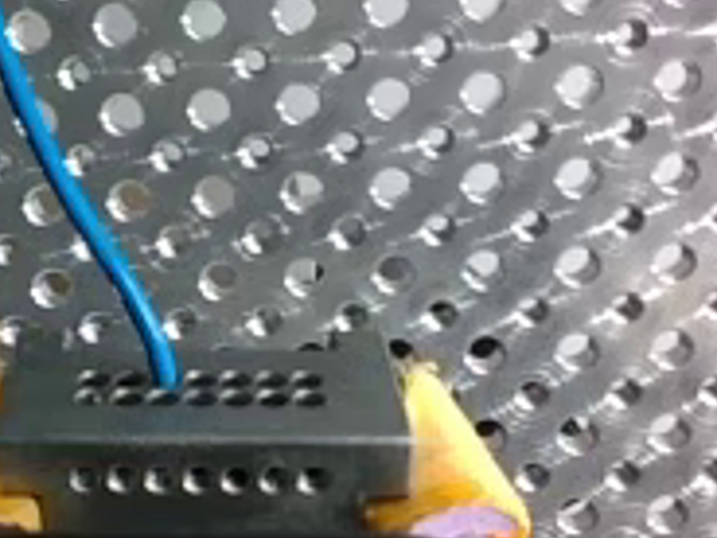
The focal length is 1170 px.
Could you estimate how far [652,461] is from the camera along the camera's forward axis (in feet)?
0.941

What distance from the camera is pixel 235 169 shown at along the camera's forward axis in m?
0.266

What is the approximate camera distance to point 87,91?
260 mm

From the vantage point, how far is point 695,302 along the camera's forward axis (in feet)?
0.911

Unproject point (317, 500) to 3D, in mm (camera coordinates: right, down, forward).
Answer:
(-4, 24, 124)

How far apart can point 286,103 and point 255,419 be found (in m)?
0.148

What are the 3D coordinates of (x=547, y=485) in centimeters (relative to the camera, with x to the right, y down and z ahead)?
(4.4, 5.1, 28.7)

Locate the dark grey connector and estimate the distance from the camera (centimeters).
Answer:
[196,458], 12.2 centimeters

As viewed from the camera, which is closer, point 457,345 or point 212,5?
point 212,5

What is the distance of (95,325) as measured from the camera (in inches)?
10.80

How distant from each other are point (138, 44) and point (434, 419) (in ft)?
0.497

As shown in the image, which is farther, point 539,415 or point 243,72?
point 539,415

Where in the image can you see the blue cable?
[1,44]

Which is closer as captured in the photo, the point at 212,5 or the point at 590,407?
the point at 212,5

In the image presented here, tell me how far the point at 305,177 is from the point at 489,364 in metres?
0.062

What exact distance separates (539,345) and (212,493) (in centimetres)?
16.6

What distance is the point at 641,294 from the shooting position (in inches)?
10.90

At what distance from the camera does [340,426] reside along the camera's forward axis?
4.91 inches

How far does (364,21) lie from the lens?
259 millimetres
